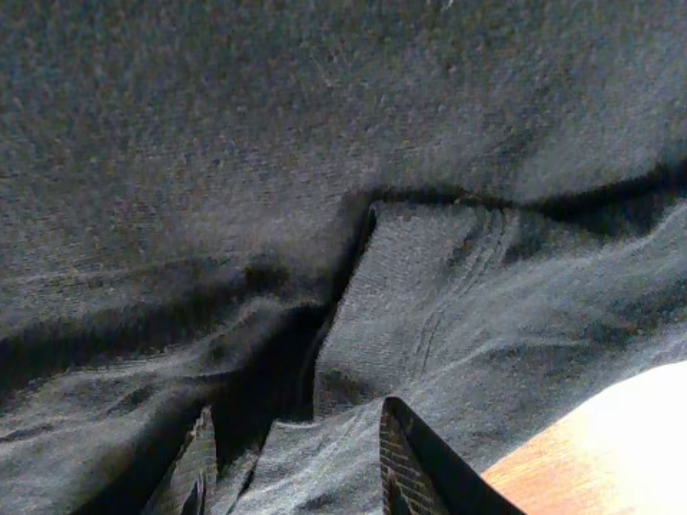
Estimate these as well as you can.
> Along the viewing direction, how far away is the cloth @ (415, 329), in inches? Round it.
4in
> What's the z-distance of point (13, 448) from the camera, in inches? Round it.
4in
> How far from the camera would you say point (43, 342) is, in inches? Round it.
3in
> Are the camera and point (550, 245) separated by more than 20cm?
no
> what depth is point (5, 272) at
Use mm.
65mm
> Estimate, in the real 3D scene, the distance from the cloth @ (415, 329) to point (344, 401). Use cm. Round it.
2cm
